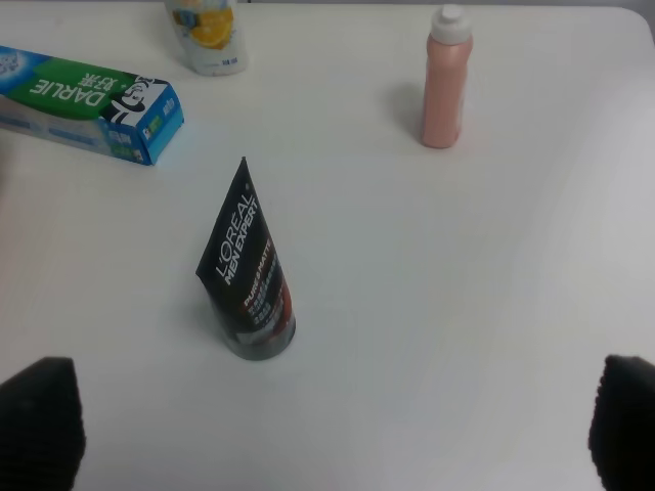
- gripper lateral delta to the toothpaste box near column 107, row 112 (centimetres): left: 17.3
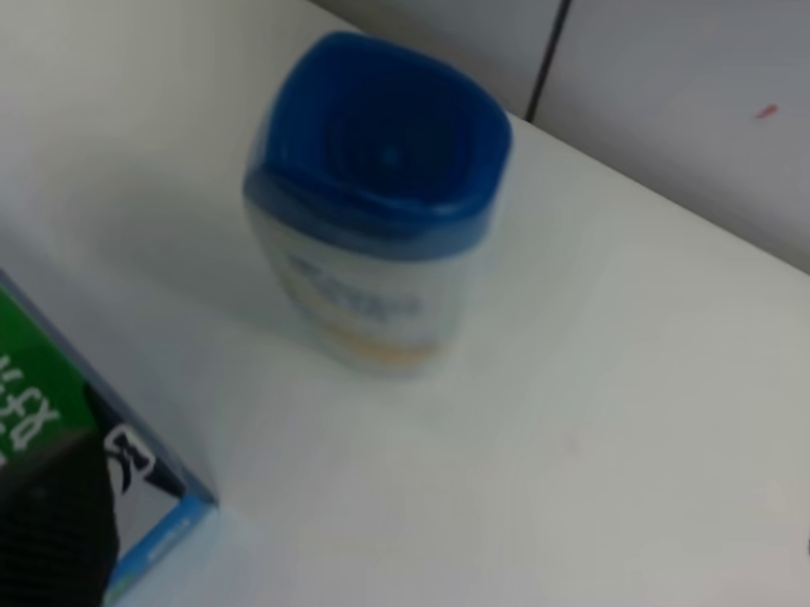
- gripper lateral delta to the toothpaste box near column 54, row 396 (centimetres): left: 11.6
